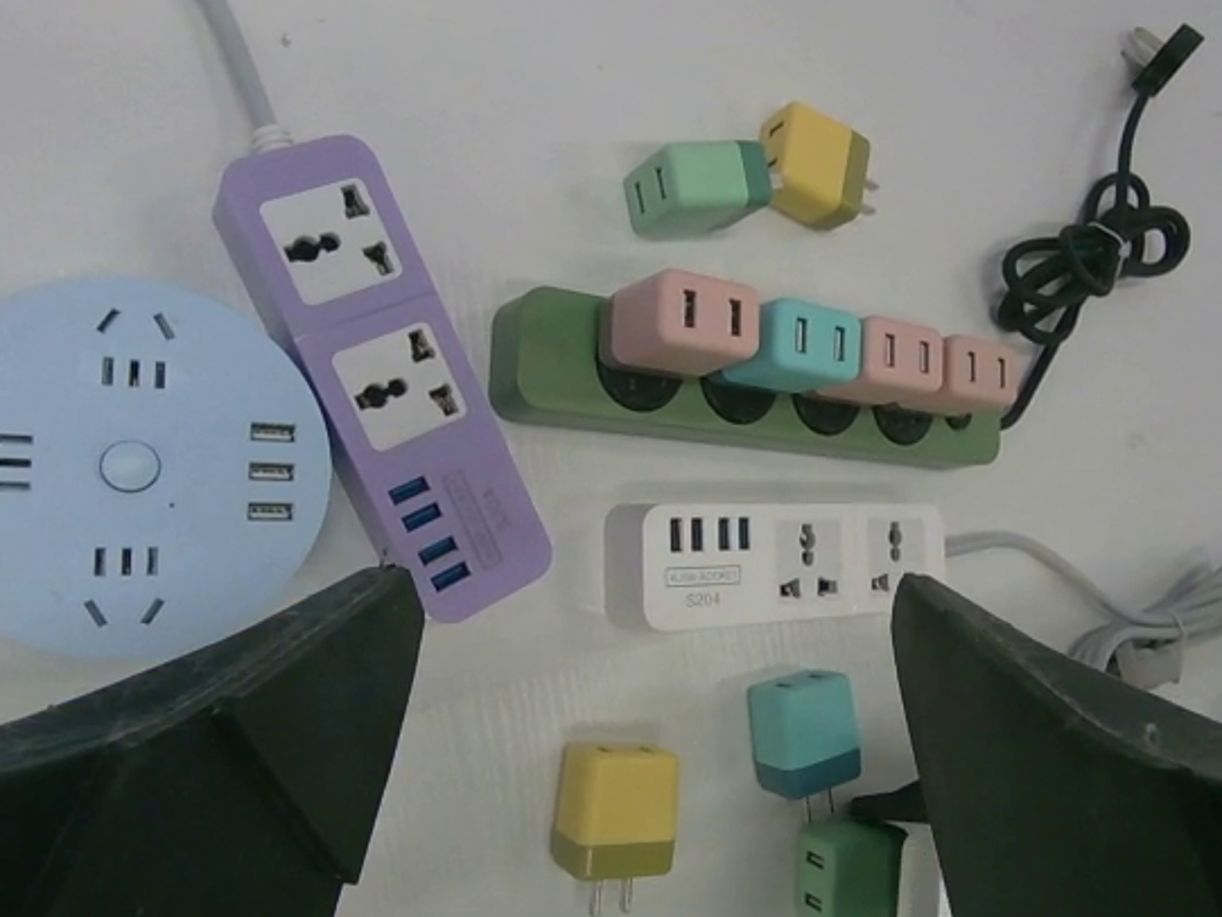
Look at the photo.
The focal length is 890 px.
Claim one: the green power strip seen at (x=547, y=376) sits left of the round blue socket hub. Claim two: the green power strip seen at (x=547, y=376) sits right of the round blue socket hub. Which claim is false, the second claim or the first claim?

The first claim.

Printed on a clear overhead transparency and flipped over, which side of the white power strip seen at (x=687, y=568) would the round blue socket hub show up on, right or left?

Right.

If you slide a sheet of paper up over the printed photo from its bottom edge, which of the purple power strip seen at (x=306, y=213) or the round blue socket hub gets hidden first?

The round blue socket hub.

If a printed copy of the photo were rotated by 180 degrees once, where would the purple power strip seen at (x=306, y=213) be, left or right?

Right.

